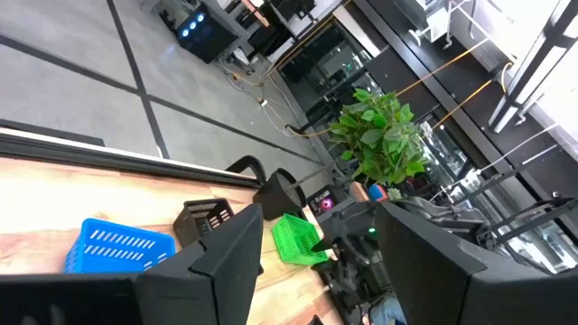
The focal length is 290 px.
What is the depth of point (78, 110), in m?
1.549
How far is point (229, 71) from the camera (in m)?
3.874
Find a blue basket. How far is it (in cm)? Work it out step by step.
Position in the image: (115, 247)
Edge pixels: (73, 246), (174, 246)
Span in the image = 174 - 73 = 101 px
Actual span ≈ 11.1 cm
Depth = focal length × actual span / span in the image = 290 × 11.1 / 101 = 31.9 cm
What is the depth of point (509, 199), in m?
4.083
